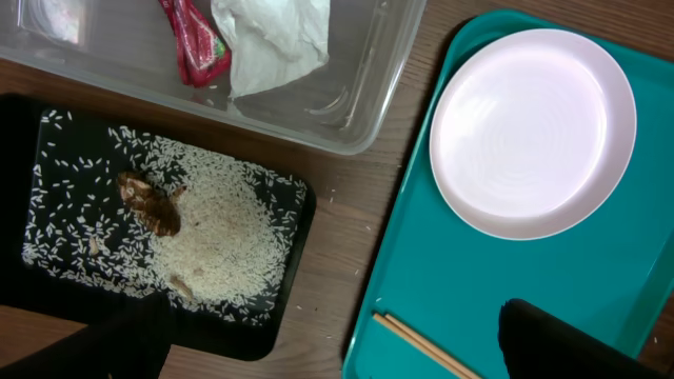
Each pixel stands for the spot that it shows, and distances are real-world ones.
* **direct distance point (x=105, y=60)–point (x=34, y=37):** 2.3 in
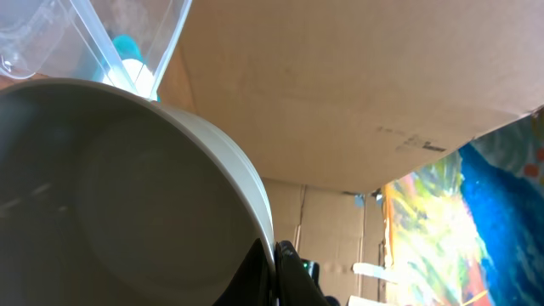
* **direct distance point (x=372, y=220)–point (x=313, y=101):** 32.1 in
